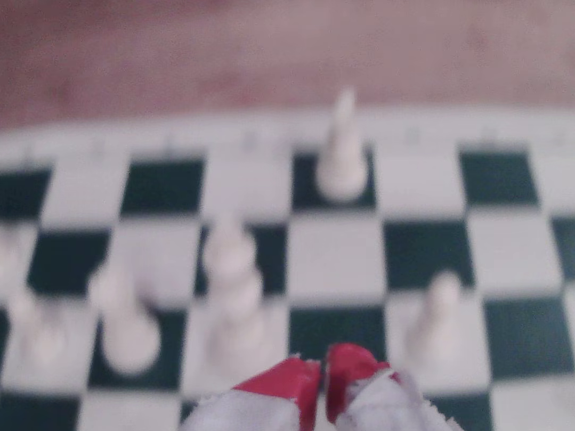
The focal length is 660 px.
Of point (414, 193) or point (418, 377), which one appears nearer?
point (418, 377)

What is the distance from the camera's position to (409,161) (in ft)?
0.94

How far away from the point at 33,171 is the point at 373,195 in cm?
16.0

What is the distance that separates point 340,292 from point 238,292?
2.31 inches

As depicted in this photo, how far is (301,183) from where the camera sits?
0.28m

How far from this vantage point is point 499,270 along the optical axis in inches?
9.81

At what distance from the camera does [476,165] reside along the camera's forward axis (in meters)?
0.28

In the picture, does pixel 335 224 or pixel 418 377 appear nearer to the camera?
pixel 418 377

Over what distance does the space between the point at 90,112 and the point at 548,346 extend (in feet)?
0.80

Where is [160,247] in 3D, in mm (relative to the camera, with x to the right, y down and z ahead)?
(-52, 13, 267)

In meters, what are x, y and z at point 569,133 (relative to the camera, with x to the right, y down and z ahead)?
(0.137, -0.041, 0.291)

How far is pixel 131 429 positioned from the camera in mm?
217

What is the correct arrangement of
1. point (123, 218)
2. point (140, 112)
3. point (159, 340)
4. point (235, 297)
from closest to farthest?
point (235, 297)
point (159, 340)
point (123, 218)
point (140, 112)

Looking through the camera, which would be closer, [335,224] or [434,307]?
[434,307]

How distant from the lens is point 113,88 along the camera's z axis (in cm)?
33.6

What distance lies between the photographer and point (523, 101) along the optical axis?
0.31 metres

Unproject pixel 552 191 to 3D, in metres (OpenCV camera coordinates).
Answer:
(0.118, -0.011, 0.272)

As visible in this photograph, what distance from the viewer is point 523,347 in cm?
22.8

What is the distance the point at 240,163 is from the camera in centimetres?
29.0

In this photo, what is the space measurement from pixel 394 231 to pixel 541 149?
0.09 meters

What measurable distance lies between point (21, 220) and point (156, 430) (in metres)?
0.12

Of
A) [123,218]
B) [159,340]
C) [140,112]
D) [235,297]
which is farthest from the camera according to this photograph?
[140,112]
